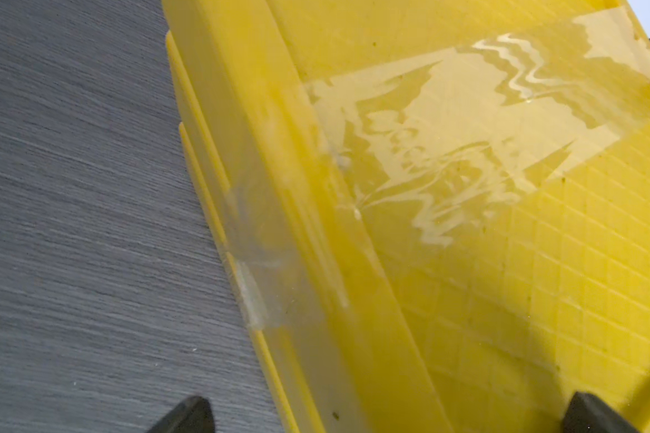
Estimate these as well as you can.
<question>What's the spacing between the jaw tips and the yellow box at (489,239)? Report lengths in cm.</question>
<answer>5.1 cm</answer>
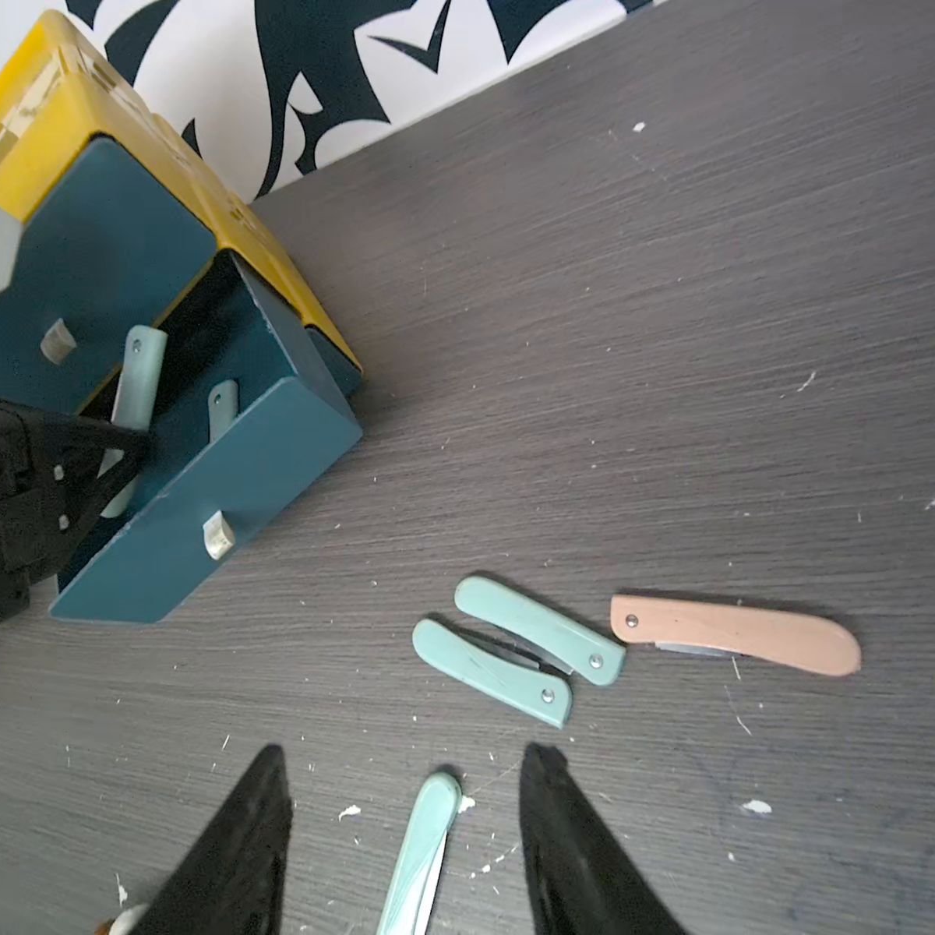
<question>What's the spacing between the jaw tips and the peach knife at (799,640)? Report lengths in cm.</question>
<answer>21.8 cm</answer>
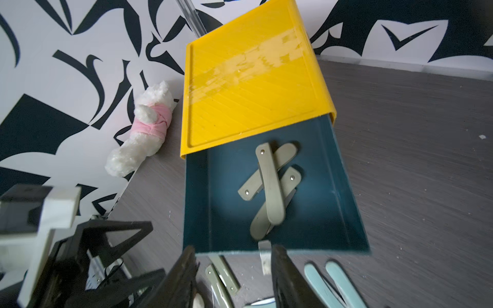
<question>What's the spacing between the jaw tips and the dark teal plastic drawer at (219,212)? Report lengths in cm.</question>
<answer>15.0 cm</answer>
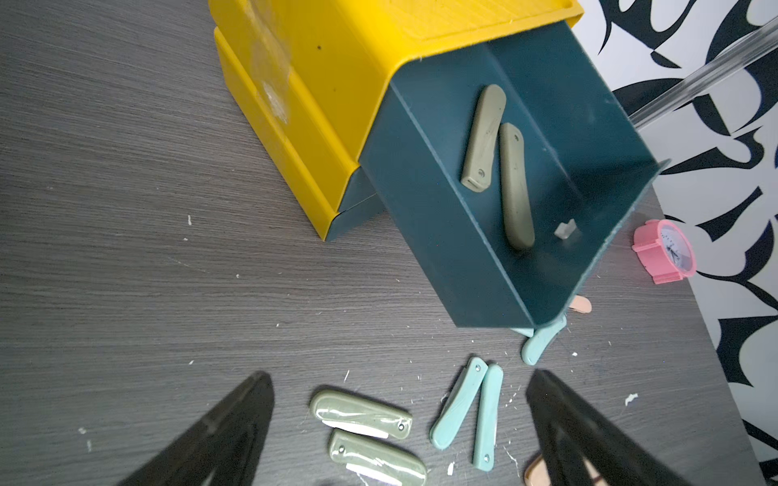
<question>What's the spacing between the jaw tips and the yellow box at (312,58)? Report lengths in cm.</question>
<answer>15.7 cm</answer>
